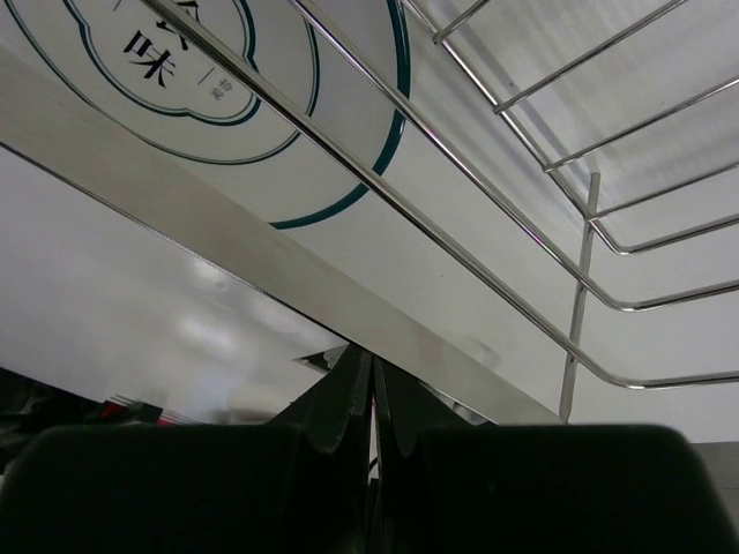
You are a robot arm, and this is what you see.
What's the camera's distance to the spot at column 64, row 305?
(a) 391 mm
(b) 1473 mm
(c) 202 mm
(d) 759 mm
a

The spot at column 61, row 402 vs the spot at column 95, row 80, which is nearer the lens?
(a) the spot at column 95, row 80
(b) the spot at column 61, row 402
a

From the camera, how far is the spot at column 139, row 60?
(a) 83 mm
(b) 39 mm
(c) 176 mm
c

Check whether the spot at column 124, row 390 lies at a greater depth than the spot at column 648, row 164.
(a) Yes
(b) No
a

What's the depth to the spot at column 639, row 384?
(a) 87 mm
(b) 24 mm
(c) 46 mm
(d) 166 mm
d

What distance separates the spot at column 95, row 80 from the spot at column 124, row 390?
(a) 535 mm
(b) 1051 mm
a

